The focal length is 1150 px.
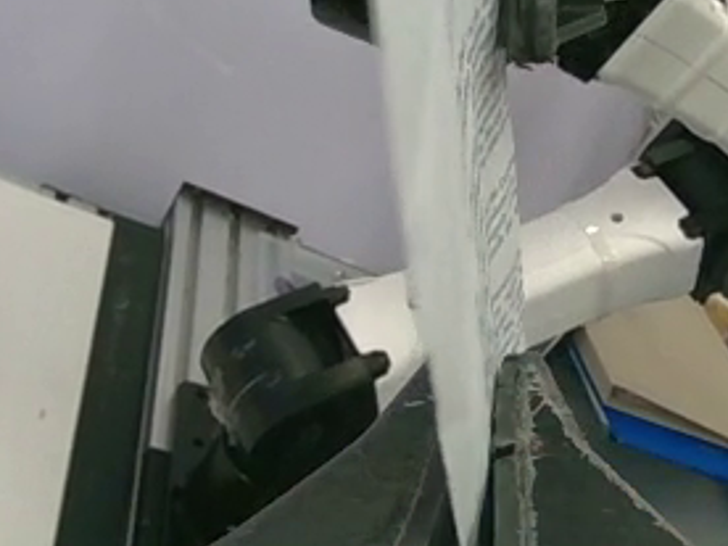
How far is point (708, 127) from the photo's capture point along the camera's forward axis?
50.5cm

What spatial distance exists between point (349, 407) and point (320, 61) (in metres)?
0.344

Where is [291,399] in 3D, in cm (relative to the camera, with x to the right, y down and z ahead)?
(-3.0, 5.8, 53.5)

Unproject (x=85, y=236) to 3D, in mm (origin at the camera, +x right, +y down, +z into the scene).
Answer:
(-178, -25, 786)

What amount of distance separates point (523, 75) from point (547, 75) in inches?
0.70

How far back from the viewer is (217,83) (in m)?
0.823

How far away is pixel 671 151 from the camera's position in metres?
0.559

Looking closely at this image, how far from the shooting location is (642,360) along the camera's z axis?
929 mm

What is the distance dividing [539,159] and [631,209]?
1.051 feet

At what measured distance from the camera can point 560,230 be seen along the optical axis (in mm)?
558

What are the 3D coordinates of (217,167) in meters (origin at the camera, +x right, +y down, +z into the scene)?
(-0.103, -0.078, 0.862)

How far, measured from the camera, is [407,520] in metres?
0.089

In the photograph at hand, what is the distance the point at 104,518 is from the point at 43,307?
6.10 inches

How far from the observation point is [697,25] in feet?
1.484

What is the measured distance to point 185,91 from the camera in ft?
2.701

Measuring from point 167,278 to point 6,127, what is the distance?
0.158 meters

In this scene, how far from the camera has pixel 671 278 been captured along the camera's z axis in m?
0.569
